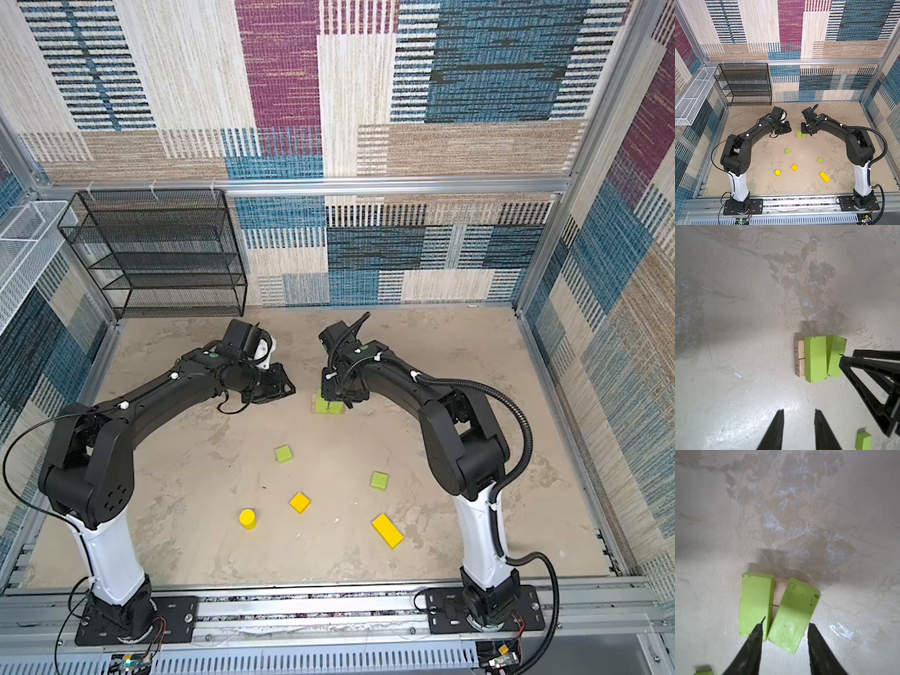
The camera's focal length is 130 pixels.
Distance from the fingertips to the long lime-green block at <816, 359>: 3.5 inches.
